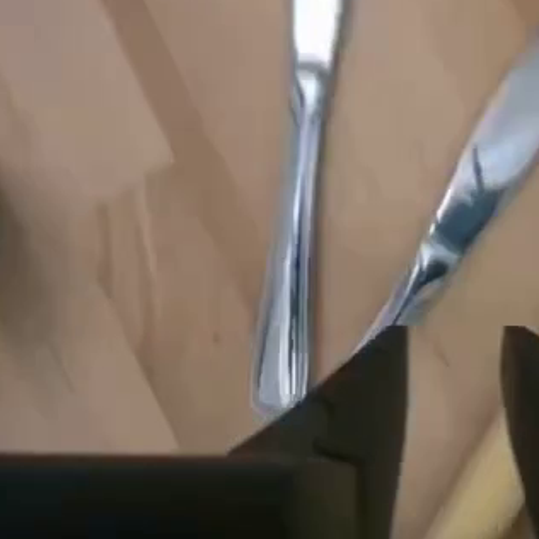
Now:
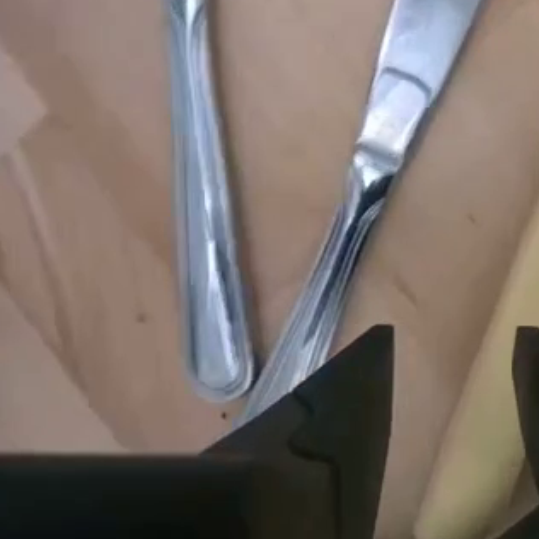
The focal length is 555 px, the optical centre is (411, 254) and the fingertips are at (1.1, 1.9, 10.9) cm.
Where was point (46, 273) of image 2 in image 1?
[144, 293]
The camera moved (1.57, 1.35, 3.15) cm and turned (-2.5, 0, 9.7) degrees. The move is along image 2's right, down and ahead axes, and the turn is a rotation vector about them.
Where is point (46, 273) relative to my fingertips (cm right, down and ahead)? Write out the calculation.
Match in image 1: (144, 293)
Lens distortion: small
Without the rotation = (144, 293) rotated by (2.5, 0, -9.7) degrees = (153, 313)
Disparity in x = 153 - 46 = 107 px
Pixels from centre = 153 - 411 = -258 px
Depth = (focal length × move right - pixels from centre × move ahead) / disparity = (555 × 1.57 - (-258) × 3.15) / 107 = (871.35 - (-812.7)) / 107 = 1684.05 / 107 = 15.7 cm
Right of the camera = (x - centre x) × depth / focal length = (46 - 411) × 15.7 / 555 = -10.3 cm
Down from the camera = (y - centre y) × depth / focal length = (273 - 254) × 15.7 / 555 = 0.5 cm
From the fingertips = (right, down, depth) - fingertips = (-10.3, 0.5, 15.7) - (1.1, 1.9, 10.9) = (-11.4, -1.4, 4.8) cm
Is that point where the fingertips would close? no
